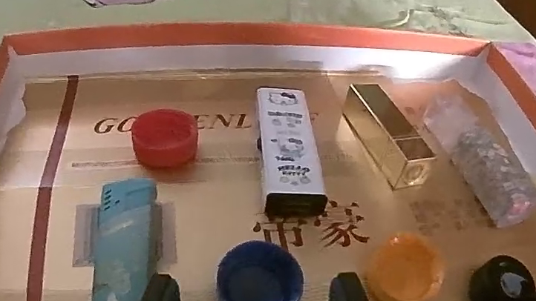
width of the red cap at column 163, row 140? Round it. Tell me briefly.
I'd say 0.03 m.

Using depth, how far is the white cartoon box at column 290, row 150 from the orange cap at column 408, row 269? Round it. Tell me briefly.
Best guess: 0.07 m.

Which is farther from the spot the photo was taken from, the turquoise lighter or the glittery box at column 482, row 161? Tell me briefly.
It's the glittery box.

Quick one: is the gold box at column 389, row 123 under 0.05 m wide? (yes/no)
Yes.

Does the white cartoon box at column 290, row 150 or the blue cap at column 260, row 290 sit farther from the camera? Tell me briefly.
the white cartoon box

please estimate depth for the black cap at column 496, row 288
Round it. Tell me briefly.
Somewhere near 0.16 m.

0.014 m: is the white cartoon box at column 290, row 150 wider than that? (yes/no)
Yes.

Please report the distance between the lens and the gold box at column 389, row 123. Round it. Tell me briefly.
About 0.21 m from the camera.

